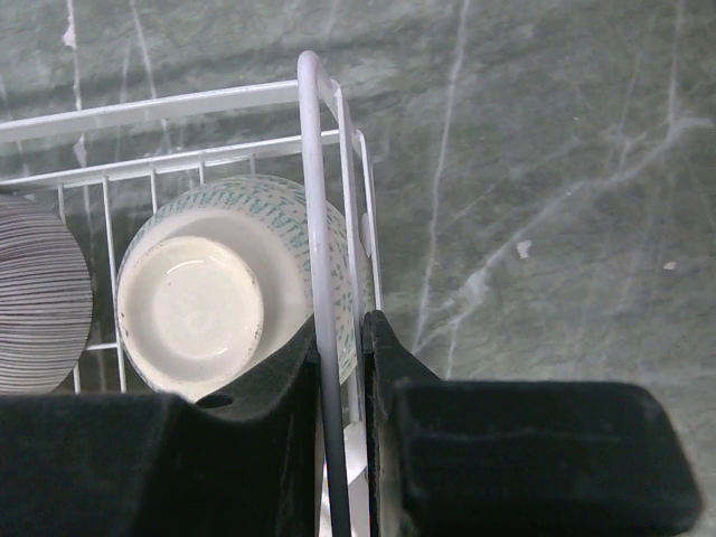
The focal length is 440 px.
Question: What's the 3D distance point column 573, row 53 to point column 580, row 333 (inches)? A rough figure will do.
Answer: 6

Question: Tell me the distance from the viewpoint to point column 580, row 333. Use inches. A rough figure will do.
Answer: 9

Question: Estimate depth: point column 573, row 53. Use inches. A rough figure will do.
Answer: 9

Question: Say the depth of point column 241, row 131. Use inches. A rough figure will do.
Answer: 10

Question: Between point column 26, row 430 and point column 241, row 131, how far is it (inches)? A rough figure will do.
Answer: 10

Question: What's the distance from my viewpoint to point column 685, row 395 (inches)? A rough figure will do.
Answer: 9

